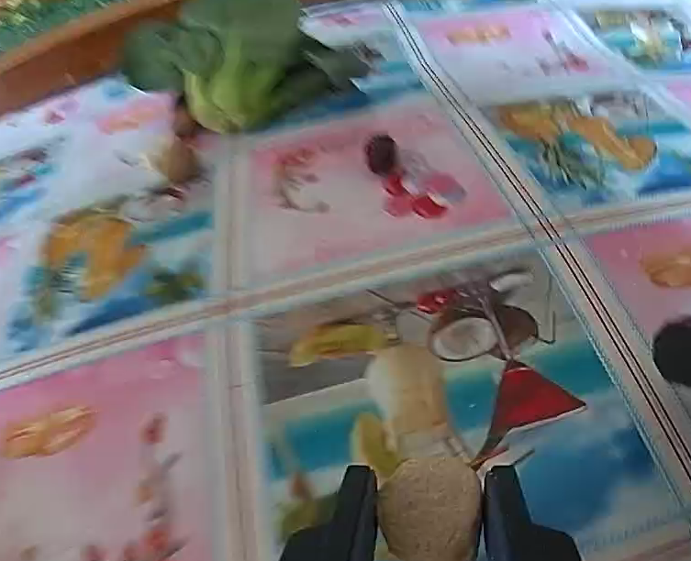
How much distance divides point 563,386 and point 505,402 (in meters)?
0.022

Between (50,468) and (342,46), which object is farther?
(342,46)

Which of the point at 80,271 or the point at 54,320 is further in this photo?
the point at 80,271

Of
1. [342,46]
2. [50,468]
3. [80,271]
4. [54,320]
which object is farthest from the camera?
[342,46]

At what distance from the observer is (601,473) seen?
0.155m

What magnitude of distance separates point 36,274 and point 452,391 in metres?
0.250

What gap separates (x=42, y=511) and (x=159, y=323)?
0.098 meters

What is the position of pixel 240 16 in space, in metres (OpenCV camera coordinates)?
(-0.071, -0.171, 0.332)

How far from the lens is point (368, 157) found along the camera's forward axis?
294 millimetres

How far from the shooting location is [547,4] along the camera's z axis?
1.493 feet

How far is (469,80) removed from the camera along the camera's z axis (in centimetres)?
37.5

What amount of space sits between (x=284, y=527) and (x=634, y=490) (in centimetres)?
11.0

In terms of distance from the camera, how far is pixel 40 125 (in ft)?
1.590

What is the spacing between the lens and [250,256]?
26.6cm

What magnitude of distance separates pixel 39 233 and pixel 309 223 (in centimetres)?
19.3

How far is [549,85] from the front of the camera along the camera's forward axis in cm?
35.4

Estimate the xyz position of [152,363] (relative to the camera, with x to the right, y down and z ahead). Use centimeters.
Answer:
(-8.2, 3.3, 22.7)

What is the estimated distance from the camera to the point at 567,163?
28.0 centimetres

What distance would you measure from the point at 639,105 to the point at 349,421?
0.284m

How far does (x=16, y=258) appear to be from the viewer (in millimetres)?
318

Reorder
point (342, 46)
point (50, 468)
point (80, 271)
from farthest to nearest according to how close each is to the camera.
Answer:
point (342, 46), point (80, 271), point (50, 468)

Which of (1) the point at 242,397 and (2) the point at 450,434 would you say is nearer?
(2) the point at 450,434

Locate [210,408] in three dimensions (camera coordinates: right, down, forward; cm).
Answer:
(-5.1, 4.7, 20.4)
